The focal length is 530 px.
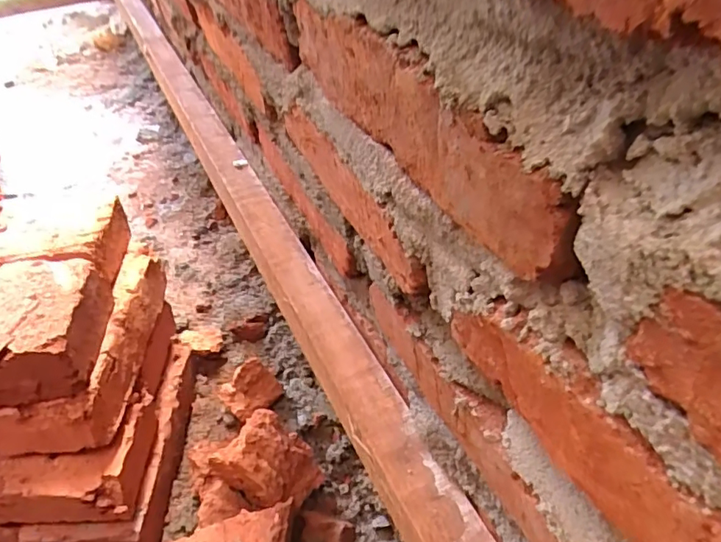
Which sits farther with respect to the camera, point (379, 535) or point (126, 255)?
point (126, 255)

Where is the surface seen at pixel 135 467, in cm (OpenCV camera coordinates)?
(-17.5, 15.2, 41.1)

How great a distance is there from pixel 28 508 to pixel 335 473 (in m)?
0.24

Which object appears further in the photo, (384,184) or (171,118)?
(171,118)

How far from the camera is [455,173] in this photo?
0.580 feet

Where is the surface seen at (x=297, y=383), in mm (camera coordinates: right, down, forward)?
(-63, 112, 529)

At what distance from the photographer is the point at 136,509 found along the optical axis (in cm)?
41.7

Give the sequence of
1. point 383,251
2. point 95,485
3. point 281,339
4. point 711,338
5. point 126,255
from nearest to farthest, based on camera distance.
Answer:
point 711,338, point 383,251, point 95,485, point 126,255, point 281,339

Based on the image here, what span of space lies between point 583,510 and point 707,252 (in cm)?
13.2

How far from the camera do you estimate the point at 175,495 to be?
0.47 meters

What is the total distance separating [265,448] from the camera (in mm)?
415

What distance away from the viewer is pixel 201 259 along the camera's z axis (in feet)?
2.25

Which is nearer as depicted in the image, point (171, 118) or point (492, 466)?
point (492, 466)

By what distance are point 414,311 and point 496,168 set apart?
13.7 cm

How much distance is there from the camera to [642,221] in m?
0.12

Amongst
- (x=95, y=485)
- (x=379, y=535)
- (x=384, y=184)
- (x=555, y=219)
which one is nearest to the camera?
(x=555, y=219)

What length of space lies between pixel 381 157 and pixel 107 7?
2.983 ft

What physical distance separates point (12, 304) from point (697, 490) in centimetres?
40.1

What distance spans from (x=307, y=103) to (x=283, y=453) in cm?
27.2

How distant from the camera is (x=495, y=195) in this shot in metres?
0.16

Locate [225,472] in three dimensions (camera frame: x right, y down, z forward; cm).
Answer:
(-10.7, 16.0, 42.0)

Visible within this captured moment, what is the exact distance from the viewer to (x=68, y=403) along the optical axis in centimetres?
36.5

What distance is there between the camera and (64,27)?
104.1 centimetres
